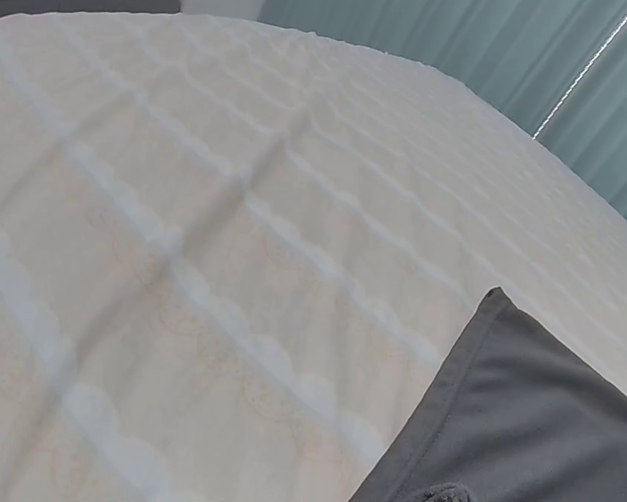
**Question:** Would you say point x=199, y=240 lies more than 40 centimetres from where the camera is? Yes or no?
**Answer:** no

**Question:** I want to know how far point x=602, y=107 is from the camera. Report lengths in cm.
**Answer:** 120.5 centimetres

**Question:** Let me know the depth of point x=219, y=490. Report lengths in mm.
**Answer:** 127 millimetres

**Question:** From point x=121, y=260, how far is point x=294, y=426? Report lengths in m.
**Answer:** 0.118 metres

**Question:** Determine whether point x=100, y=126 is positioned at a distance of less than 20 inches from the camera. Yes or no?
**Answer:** yes

